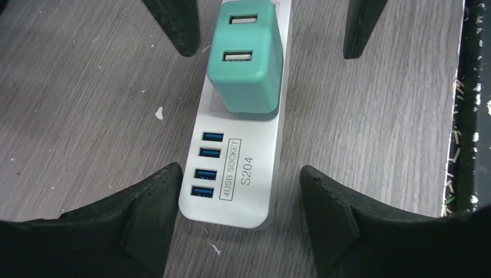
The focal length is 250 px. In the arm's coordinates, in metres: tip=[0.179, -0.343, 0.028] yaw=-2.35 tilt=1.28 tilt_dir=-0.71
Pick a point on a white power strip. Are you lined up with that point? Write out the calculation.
White power strip: at (227, 197)
Spot straight below the gripper: (241, 170)
Gap right in the image ≈ -0.003 m
Gap up in the image ≈ -0.018 m
Image right, in the arm's axes = (cos(yaw), sin(yaw)) = (cos(-2.35), sin(-2.35)) = (-0.703, -0.711)
Image up, in the arm's axes = (-sin(yaw), cos(yaw)) = (0.711, -0.703)
Move = gap right × image right + gap up × image up = -0.003 × (-0.703, -0.711) + (-0.018) × (0.711, -0.703) = (-0.011, 0.015) m
Target = tip + move = (0.179, -0.343) + (-0.011, 0.015) = (0.168, -0.328) m
Length of the move = √((-0.011)² + 0.015²) = 0.019 m
Lined up (within 0.02 m)? 0.019 < 0.02, so yes
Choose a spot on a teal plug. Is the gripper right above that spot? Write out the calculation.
Teal plug: at (244, 72)
Spot straight below the gripper: (241, 170)
Gap right in the image ≈ 0.016 m
Gap up in the image ≈ 0.020 m
Image right, in the arm's axes = (cos(yaw), sin(yaw)) = (cos(-2.35), sin(-2.35)) = (-0.703, -0.711)
Image up, in the arm's axes = (-sin(yaw), cos(yaw)) = (0.711, -0.703)
Move = gap right × image right + gap up × image up = 0.016 × (-0.703, -0.711) + 0.020 × (0.711, -0.703) = (0.003, -0.025) m
Target = tip + move = (0.179, -0.343) + (0.003, -0.025) = (0.182, -0.368) m
Length of the move = √(0.003² + (-0.025)²) = 0.025 m
Lined up (within 0.02 m)? 0.025 ≥ 0.02, so no
